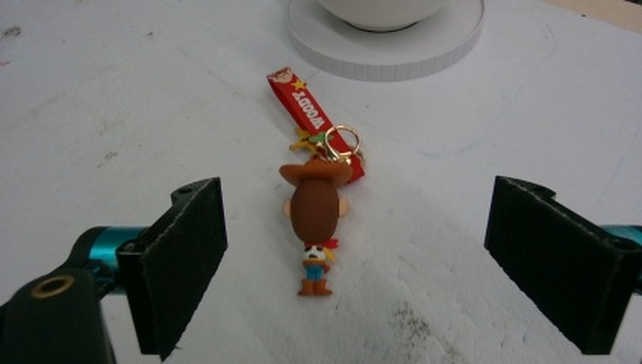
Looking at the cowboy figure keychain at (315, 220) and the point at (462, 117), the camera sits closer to the cowboy figure keychain at (315, 220).
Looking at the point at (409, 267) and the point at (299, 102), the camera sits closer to the point at (409, 267).
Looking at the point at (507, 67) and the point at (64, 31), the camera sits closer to the point at (507, 67).
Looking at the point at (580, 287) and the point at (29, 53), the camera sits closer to the point at (580, 287).
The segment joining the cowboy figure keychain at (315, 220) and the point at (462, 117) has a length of 13.1 centimeters.
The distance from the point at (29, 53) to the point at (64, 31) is 3.9 centimeters.
